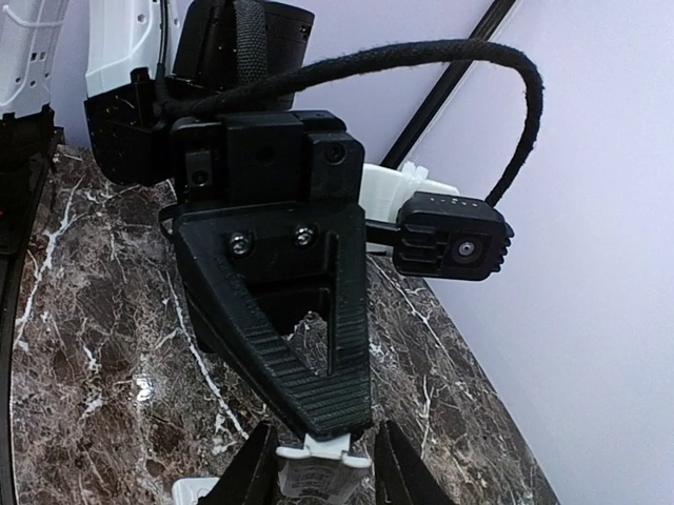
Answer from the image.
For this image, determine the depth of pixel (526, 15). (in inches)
Close to 23.6 inches.
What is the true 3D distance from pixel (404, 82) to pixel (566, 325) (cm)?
The distance is about 60.7 centimeters.
